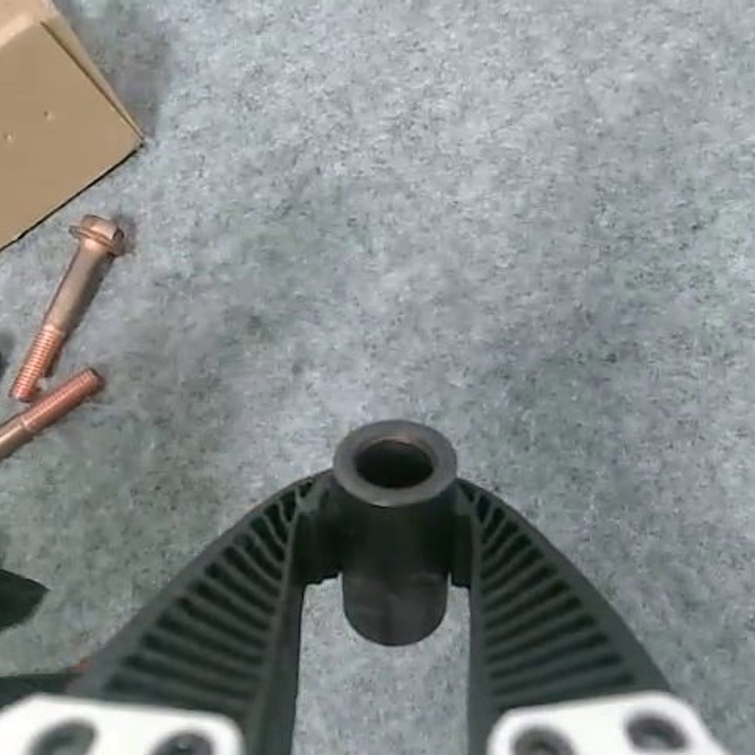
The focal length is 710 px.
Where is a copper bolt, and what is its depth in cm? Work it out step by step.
Location: (99, 236)
Endpoints: (23, 360), (108, 220)
Size in the image = √((108 − 23)² + (360 − 220)²) = 164 px
Real size ≈ 6.1 cm
Distance = focal length × real size ÷ size in the image = 710 × 6.1 ÷ 164 = 26.4 cm
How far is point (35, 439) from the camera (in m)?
0.261
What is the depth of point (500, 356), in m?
0.241
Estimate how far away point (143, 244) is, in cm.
28.4
